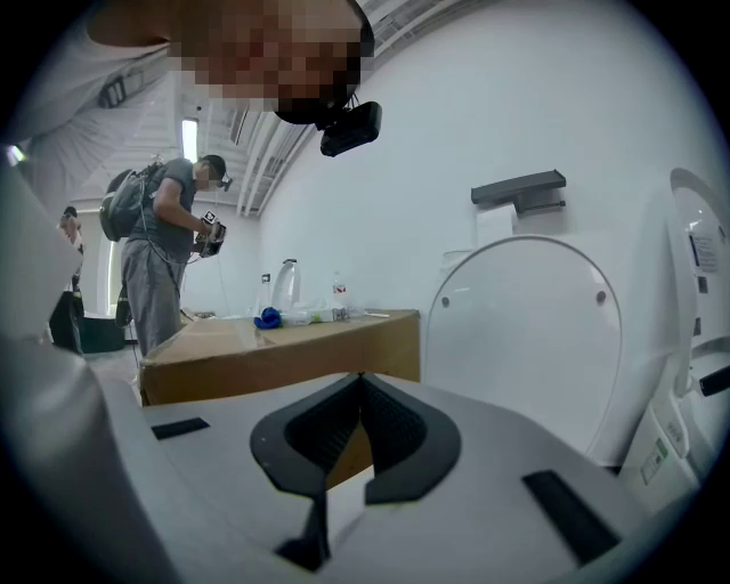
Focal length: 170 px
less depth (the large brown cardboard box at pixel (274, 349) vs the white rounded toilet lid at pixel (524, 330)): The white rounded toilet lid.
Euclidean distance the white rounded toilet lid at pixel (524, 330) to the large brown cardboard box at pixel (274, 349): 44.7 centimetres.
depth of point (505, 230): 39.5 centimetres.
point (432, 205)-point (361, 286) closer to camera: Point (432, 205).
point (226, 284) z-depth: 269.2 centimetres.
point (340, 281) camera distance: 104.9 centimetres.
